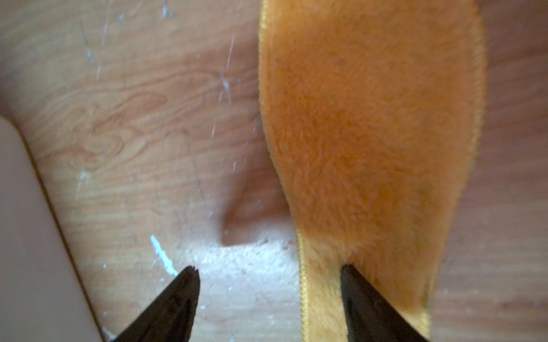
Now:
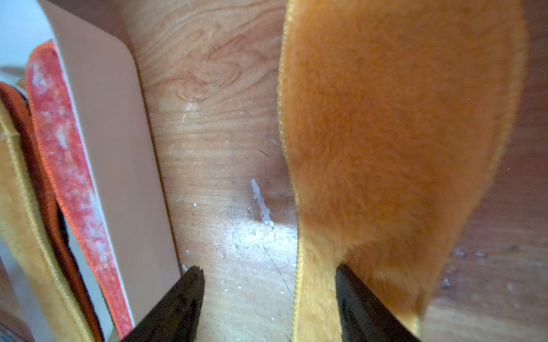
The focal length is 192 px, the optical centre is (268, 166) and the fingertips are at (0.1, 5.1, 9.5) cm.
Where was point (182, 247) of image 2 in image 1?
[99, 309]
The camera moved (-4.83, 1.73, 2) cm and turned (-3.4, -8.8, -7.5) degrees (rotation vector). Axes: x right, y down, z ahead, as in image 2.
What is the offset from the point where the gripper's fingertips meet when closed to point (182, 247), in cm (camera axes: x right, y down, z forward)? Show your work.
Match in image 1: (99, 309)
Lens distortion: small
Corrected for the turn = (99, 309) rotated by (3.4, 8.8, 7.5) degrees = (137, 260)
Disparity in x = 137 - 182 = -45 px
Pixels from centre = 137 - 268 = -131 px
Depth = (focal length * move right - pixels from centre * move ahead) / disparity = (192 * (-4.83) - (-131) * 2) / (-45) = (-927.36 - (-262)) / (-45) = -665.36 / (-45) = 14.8 cm
Right of the camera ~ -6.6 cm
Down from the camera ~ 5.8 cm
From the fingertips = (right, down, depth) - fingertips = (-6.6, 5.8, 14.8) - (0.1, 5.1, 9.5) = (-6.7, 0.7, 5.3) cm
Between the fingers? no
